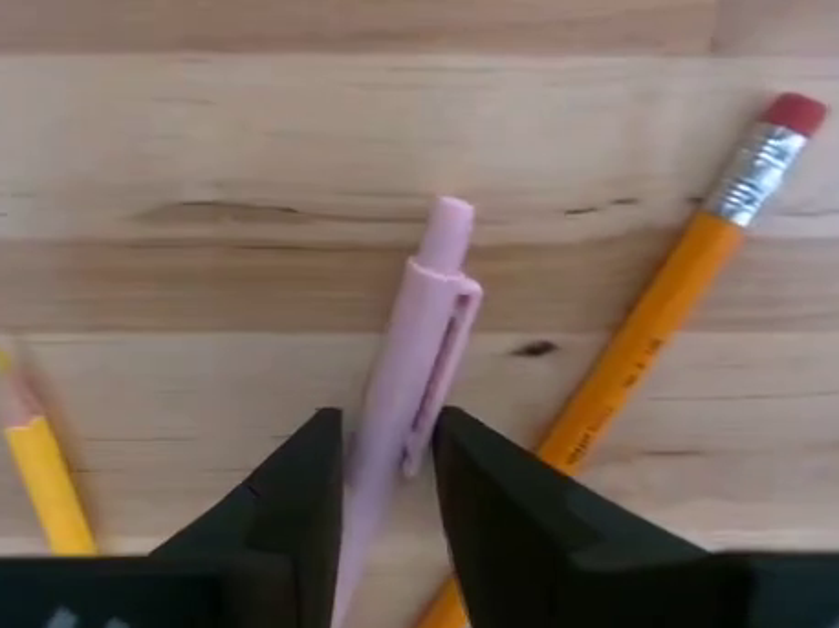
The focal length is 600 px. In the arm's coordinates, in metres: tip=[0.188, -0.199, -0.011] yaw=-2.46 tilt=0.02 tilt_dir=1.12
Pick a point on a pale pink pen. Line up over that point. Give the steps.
Pale pink pen: at (436, 304)
Going straight down, the gripper lands at: (396, 431)
Gap right in the picture ~ 0.006 m
Gap up in the picture ~ 0.025 m
Picture right, in the arm's axes = (cos(yaw), sin(yaw)) = (cos(-2.46), sin(-2.46)) = (-0.777, -0.630)
Picture up, in the arm's axes = (-sin(yaw), cos(yaw)) = (0.630, -0.777)
Move = gap right * picture right + gap up * picture up = 0.006 * (-0.777, -0.630) + 0.025 * (0.630, -0.777) = (0.011, -0.023) m
Goal = tip + move = (0.188, -0.199) + (0.011, -0.023) = (0.199, -0.222) m
Length of the move = sqrt(0.011**2 + (-0.023)**2) = 0.025 m
Lined up already (within 0.02 m)? 0.025 >= 0.02, so no
